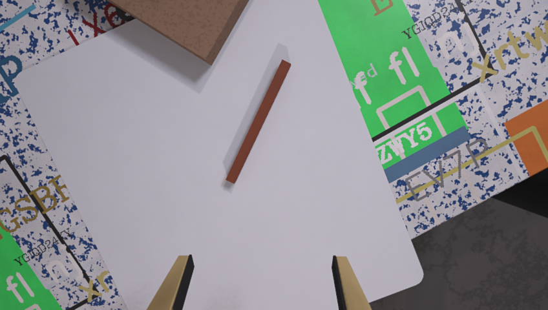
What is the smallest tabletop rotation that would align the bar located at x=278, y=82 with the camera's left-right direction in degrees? 64
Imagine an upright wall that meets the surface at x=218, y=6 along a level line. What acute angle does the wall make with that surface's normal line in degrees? 0
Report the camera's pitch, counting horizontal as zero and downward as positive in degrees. 83
